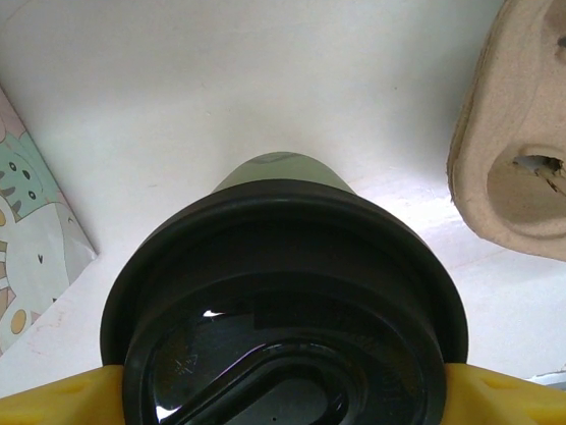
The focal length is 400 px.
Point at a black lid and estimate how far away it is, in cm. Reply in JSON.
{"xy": [282, 324], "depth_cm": 7.2}
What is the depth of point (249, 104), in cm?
17.7
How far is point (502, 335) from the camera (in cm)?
22.5
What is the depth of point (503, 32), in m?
0.116
